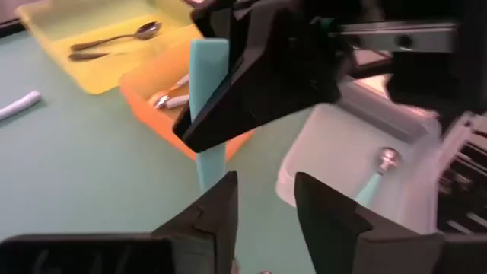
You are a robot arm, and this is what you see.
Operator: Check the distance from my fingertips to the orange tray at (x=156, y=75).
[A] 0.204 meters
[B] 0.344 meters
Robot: [B]
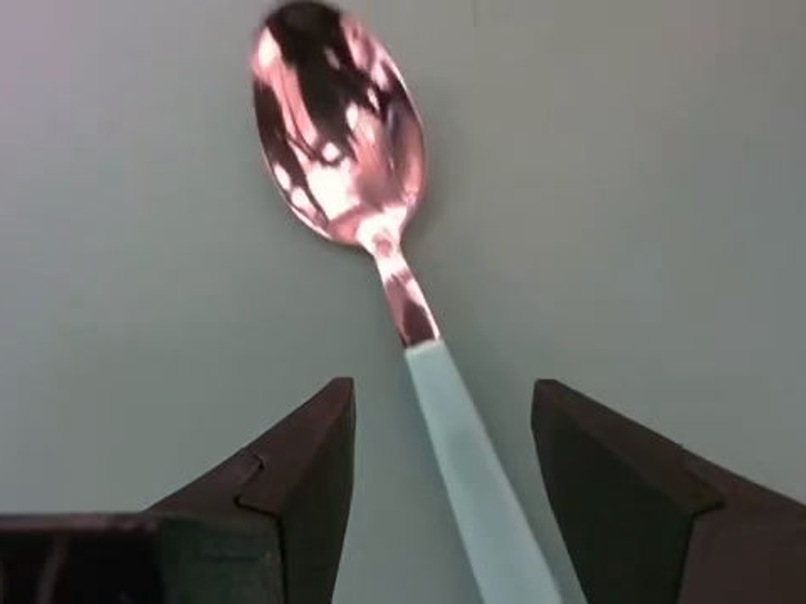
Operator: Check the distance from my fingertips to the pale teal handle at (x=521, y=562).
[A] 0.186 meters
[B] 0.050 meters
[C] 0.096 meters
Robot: [B]
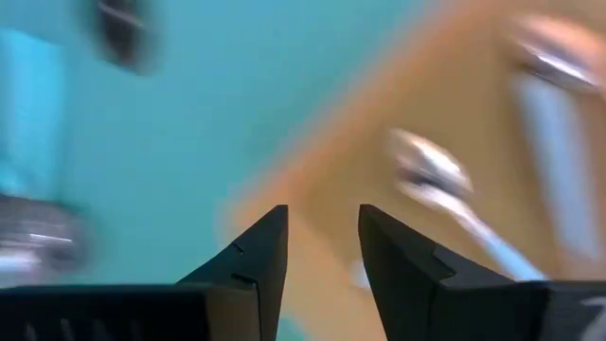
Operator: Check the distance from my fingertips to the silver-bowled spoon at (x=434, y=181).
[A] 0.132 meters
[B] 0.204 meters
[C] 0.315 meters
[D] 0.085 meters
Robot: [D]
